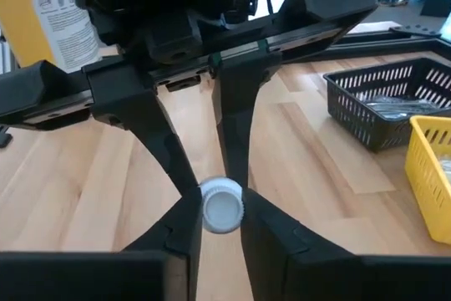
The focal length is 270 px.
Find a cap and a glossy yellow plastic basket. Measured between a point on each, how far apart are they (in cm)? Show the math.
Cap: at (220, 188), depth ~ 9.6 cm
Glossy yellow plastic basket: at (439, 134), depth ~ 25.3 cm
Offset in the image plane ~ 22.1 cm
Depth offset = 25.3 - 9.6 = 15.7 cm
Straight-line distance = sqrt(offset in the image plane**2 + depth offset**2) = sqrt(22.1**2 + 15.7**2) = 27.1 cm
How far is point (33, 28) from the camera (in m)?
0.311
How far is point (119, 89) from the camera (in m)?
0.118
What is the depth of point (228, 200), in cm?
9.5
